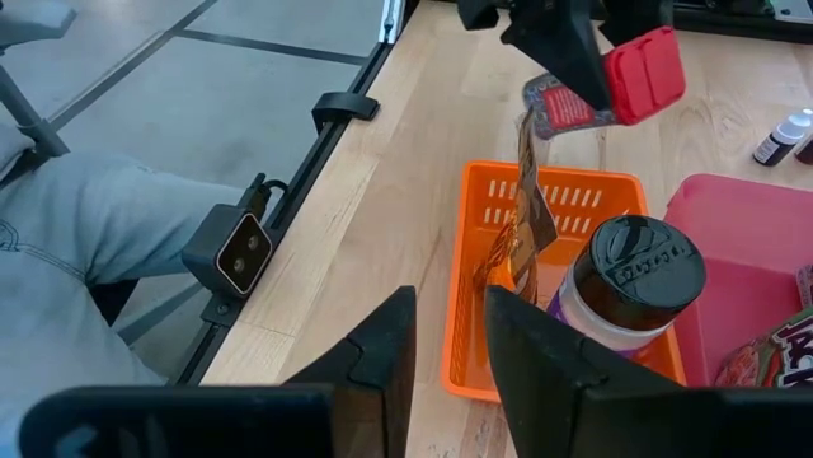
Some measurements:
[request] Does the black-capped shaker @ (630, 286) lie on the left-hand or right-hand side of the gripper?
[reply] Right.
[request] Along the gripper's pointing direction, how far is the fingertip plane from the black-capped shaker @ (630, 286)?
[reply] 3.7 cm.
